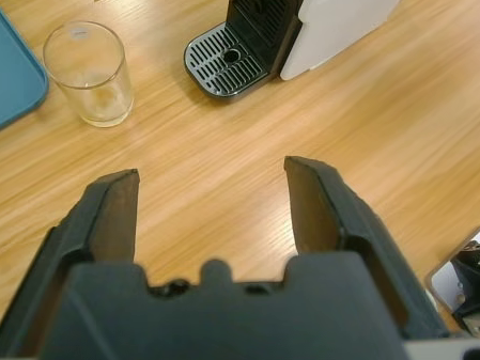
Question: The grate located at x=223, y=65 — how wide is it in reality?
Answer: 7.2 centimetres

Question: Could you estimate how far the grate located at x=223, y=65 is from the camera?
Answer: 36.2 centimetres

